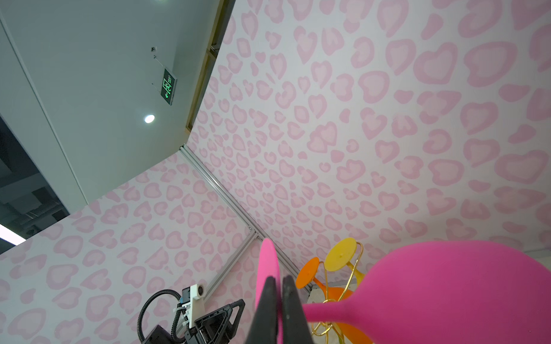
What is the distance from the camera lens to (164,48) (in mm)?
1914

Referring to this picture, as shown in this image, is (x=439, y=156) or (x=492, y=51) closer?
(x=492, y=51)

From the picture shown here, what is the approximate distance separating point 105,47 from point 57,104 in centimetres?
56.3

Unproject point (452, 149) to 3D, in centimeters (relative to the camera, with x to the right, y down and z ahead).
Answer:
(41.0, -4.9, 45.9)

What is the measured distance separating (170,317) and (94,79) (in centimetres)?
183.9

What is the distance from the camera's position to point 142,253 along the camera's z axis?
77.5 cm

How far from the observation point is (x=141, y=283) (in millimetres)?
733

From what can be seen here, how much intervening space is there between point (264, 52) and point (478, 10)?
468mm

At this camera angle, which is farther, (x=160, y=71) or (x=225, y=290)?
(x=160, y=71)

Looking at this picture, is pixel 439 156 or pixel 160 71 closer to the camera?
pixel 439 156

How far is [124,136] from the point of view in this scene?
2.31 m

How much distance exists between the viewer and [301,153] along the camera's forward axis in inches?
27.55

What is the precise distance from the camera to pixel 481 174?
45.1 centimetres

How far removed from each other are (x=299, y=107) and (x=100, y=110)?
6.948 feet

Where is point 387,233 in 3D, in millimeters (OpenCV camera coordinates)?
(370, 189, 653)

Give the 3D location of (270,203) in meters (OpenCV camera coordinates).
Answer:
(-0.021, 0.136, 0.911)

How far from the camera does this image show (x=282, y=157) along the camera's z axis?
2.475 ft

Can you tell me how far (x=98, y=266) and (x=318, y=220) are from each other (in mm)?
803

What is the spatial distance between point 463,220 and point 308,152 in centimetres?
45.0

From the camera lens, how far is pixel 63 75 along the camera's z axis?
1453 millimetres

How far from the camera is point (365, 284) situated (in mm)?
126

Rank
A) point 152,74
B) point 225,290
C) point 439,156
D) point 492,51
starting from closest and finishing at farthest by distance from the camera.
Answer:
point 492,51 < point 439,156 < point 225,290 < point 152,74

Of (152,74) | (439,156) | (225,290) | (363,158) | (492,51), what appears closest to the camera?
(492,51)
